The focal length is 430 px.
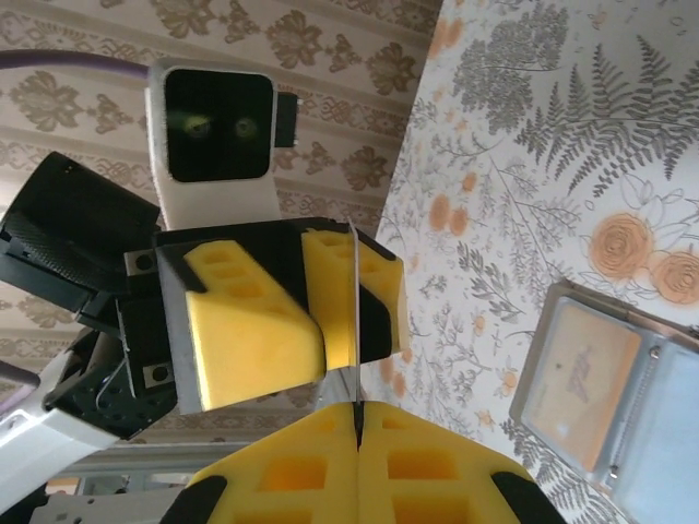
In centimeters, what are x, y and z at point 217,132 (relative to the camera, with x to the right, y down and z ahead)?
(-5.2, -5.0, 16.3)

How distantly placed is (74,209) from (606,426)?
30.4 cm

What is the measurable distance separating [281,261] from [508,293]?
223mm

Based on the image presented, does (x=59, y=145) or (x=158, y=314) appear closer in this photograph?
(x=158, y=314)

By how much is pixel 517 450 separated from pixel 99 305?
0.294 m

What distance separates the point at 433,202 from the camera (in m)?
0.472

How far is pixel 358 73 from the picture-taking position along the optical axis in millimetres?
578

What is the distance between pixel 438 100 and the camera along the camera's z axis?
48.6 centimetres

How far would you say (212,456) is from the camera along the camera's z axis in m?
0.721

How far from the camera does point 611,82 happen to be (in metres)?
0.273

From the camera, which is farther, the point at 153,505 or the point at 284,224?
the point at 153,505

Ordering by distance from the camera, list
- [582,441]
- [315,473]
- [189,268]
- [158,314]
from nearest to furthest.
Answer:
1. [315,473]
2. [189,268]
3. [158,314]
4. [582,441]

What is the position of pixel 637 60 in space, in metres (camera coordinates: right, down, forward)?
(0.174, -0.123, 0.257)

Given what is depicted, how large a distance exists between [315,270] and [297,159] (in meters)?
0.474

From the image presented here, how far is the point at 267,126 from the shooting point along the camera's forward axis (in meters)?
0.171

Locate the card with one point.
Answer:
(355, 278)

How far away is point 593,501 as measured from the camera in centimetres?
25.1

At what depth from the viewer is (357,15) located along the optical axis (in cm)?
54.7
